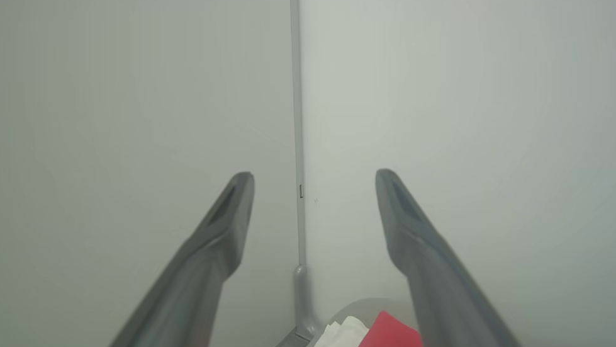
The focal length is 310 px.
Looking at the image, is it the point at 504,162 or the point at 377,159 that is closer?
the point at 504,162

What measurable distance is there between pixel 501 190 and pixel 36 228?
2.423 feet

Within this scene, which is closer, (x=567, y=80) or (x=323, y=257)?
(x=567, y=80)

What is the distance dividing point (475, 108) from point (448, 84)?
0.07 m

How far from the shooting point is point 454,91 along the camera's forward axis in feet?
1.90

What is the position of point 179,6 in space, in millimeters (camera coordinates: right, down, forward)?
(-210, -274, 499)

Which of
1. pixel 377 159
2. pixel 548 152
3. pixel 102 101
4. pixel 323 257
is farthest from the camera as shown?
pixel 323 257

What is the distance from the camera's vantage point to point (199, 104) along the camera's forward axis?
0.56 meters

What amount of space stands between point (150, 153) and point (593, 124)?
730 millimetres

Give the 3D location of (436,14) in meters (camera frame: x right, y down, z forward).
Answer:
(0.252, -0.314, 0.567)

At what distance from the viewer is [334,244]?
2.708 feet

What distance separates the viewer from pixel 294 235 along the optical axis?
0.84 m

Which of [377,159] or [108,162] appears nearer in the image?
[108,162]

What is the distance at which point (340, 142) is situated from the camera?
0.75 metres

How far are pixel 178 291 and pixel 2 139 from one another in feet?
1.47

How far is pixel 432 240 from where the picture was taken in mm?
72

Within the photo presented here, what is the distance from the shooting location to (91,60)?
418mm

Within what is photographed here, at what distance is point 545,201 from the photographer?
0.53m

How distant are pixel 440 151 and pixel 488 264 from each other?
251mm

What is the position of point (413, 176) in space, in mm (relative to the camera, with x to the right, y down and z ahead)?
(234, 5, 663)

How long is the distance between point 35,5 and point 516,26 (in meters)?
0.71

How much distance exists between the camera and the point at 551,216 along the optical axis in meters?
0.52

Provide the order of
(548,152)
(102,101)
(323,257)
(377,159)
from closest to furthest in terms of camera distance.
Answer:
(102,101)
(548,152)
(377,159)
(323,257)
